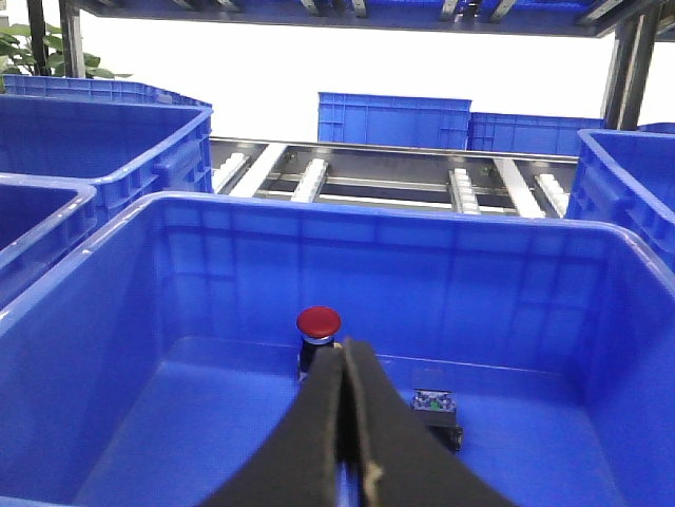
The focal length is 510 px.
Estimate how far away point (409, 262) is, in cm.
46.2
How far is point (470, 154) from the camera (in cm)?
104.6
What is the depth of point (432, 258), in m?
0.457
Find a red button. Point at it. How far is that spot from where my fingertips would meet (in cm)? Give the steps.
Where the fingertips would meet: pixel (344, 383), depth ≈ 11.7 cm
Red button: pixel (320, 321), depth ≈ 44.1 cm
Ahead = object depth - fingertip depth = 44.1 - 11.7 = 32.4 cm
Right of the fingertips ≈ -1.9 cm
Down from the fingertips ≈ 3.6 cm
Total distance = sqrt(ahead^2 + right^2 + down^2) = sqrt(32.4^2 + (-1.9)^2 + 3.6^2) = 32.7 cm
